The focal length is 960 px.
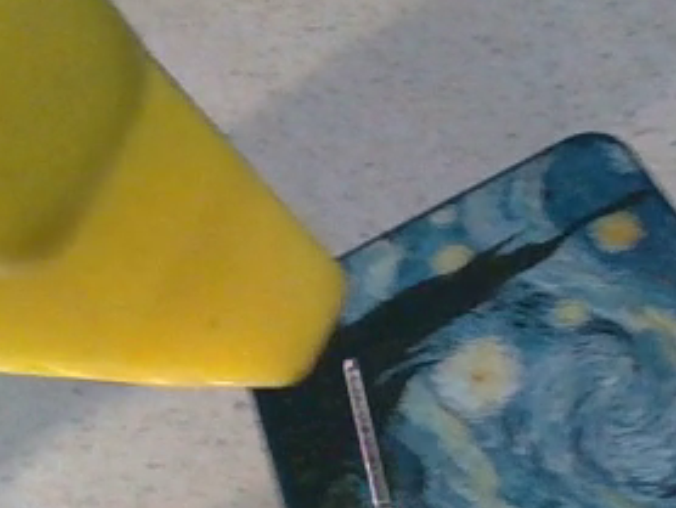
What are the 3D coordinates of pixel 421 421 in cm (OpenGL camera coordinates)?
(2.2, -4.4, -24.6)

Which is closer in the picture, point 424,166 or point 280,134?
point 424,166

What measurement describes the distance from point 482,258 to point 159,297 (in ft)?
0.553

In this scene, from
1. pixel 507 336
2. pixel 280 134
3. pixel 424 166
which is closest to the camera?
pixel 507 336

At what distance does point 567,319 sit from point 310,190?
19.5 centimetres

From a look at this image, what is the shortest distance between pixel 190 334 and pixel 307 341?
1.3 cm

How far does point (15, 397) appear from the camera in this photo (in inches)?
16.43

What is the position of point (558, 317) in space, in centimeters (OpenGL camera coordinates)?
(5.8, -1.7, -24.7)

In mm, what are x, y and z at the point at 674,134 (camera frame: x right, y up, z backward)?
(130, 46, -362)

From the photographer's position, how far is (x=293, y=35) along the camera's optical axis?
49.3 centimetres

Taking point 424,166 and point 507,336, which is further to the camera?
point 424,166

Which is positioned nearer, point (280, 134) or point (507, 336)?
point (507, 336)

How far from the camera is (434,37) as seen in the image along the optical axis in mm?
450

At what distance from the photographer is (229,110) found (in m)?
0.477

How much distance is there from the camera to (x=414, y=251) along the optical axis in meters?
0.279

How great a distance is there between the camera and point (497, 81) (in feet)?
1.366

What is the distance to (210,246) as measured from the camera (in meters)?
0.111

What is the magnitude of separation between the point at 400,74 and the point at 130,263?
347mm

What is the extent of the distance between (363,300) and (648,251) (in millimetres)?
81

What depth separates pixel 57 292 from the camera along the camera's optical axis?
0.373 ft

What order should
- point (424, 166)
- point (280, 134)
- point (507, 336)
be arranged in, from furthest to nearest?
point (280, 134) → point (424, 166) → point (507, 336)

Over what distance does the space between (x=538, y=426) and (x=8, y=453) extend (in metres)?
0.254

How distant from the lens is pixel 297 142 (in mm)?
444
